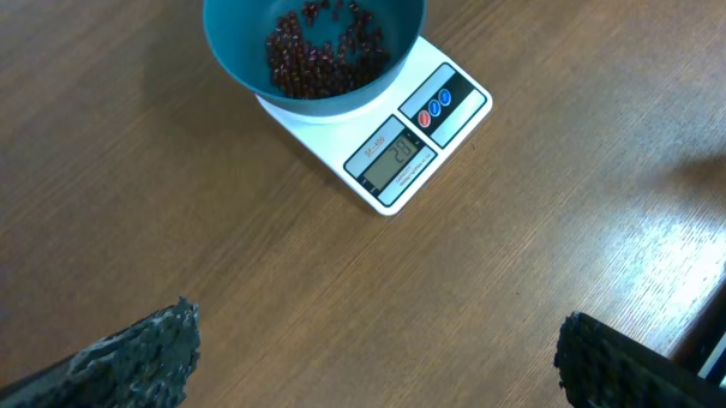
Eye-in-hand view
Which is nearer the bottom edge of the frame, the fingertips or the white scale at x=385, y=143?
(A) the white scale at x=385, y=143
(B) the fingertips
B
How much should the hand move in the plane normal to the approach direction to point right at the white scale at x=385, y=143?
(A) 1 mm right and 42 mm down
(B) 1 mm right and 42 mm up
A
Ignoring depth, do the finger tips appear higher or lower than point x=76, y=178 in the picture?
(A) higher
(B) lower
B
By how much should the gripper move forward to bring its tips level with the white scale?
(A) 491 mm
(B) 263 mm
B
